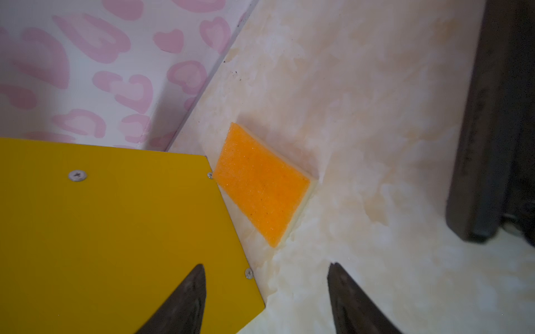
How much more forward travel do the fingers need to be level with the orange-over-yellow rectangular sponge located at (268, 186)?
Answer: Estimated 9.1 centimeters.
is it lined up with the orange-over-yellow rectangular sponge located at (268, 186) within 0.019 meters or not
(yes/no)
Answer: Yes
